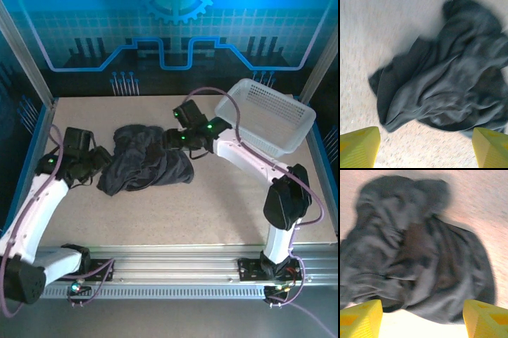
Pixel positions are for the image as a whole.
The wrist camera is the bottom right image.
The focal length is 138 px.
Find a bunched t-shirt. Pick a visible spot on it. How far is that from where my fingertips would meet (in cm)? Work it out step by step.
Where the fingertips would meet: pixel (422, 306), depth ~ 9.3 cm
Bunched t-shirt: pixel (412, 257), depth ~ 25.0 cm
Ahead = object depth - fingertip depth = 25.0 - 9.3 = 15.7 cm
Right of the fingertips ~ -1.5 cm
Down from the fingertips ~ -3.0 cm
Straight-line distance = sqrt(ahead**2 + right**2 + down**2) = sqrt(15.7**2 + (-1.5)**2 + (-3.0)**2) = 16.1 cm
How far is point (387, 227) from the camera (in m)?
0.25
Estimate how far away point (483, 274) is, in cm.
24.1
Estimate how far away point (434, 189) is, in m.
0.25
